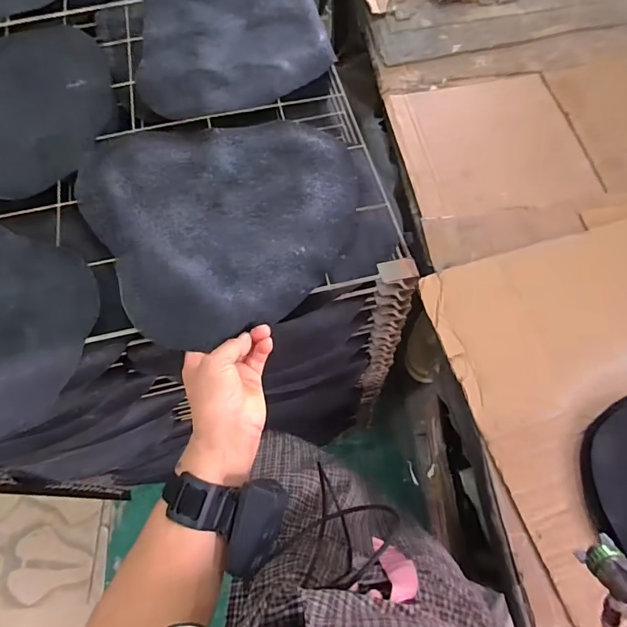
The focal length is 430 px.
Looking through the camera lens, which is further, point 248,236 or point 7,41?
point 7,41

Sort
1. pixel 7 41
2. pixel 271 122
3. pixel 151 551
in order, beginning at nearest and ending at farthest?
pixel 151 551
pixel 271 122
pixel 7 41

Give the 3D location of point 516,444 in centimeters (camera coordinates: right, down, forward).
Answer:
(30.6, 19.8, 65.8)

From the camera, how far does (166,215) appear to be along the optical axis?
1.670 feet

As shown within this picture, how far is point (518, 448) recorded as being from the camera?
0.656 metres

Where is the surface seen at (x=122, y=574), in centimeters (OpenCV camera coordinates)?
(-14.5, 19.8, 32.2)

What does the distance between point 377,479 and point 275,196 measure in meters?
1.111

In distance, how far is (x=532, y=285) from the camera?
75.7 centimetres

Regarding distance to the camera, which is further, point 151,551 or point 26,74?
point 26,74

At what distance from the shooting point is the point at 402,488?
1313 mm

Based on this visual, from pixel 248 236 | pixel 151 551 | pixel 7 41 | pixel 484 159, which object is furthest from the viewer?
pixel 484 159

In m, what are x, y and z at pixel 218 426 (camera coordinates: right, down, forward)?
(-0.079, 0.094, 0.355)

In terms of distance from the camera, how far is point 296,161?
0.546m

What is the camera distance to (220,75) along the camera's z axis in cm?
62.4

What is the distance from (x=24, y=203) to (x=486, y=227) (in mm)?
736

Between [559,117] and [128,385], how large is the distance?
3.318 feet

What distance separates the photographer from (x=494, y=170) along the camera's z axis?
0.884m

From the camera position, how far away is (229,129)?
0.574 metres

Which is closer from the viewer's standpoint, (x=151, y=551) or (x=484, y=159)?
(x=151, y=551)

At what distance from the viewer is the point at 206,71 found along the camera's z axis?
0.625m

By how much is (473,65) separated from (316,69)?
0.606 metres

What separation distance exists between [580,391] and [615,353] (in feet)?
0.289

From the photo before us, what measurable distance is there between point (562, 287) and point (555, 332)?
0.091 meters
